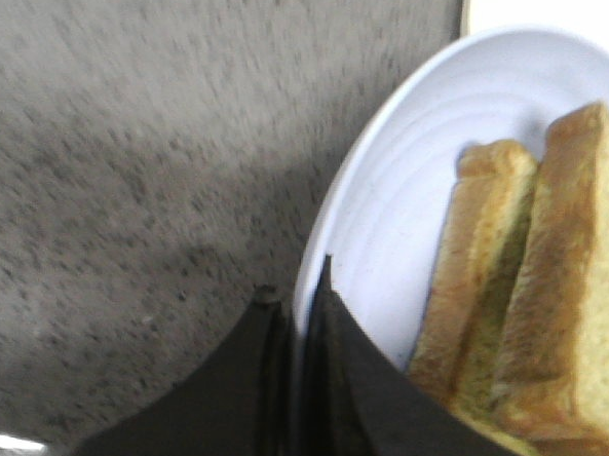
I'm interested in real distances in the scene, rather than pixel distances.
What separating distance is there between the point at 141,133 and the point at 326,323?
0.347 feet

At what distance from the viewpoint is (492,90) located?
0.608 ft

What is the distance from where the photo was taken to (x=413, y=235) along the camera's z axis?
0.188m

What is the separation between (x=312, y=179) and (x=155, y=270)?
0.215 ft

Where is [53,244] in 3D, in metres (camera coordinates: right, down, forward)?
(-0.078, 0.005, 0.157)

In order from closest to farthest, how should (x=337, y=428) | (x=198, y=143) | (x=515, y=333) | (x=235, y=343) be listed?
(x=337, y=428)
(x=235, y=343)
(x=515, y=333)
(x=198, y=143)

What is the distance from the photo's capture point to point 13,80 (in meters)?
0.159

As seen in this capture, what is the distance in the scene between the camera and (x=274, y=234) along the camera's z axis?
182mm

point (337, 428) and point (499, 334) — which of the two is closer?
point (337, 428)

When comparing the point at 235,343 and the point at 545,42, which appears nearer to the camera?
the point at 235,343

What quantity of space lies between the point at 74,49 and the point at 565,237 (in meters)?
0.169

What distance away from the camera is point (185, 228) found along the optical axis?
0.562 feet

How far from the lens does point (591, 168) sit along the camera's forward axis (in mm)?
162

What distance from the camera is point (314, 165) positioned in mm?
191

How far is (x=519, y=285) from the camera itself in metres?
0.161

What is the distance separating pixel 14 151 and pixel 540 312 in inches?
6.56

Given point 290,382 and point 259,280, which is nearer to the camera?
point 290,382

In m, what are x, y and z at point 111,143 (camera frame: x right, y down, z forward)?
(-0.064, -0.028, 0.167)

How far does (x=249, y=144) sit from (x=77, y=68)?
6.2cm

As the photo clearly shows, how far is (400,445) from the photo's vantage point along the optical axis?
63 millimetres

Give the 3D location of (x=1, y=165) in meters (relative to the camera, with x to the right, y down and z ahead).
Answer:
(-0.093, -0.019, 0.155)

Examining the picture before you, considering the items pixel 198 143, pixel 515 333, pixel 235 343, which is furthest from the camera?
pixel 198 143

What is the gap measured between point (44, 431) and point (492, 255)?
0.151 metres
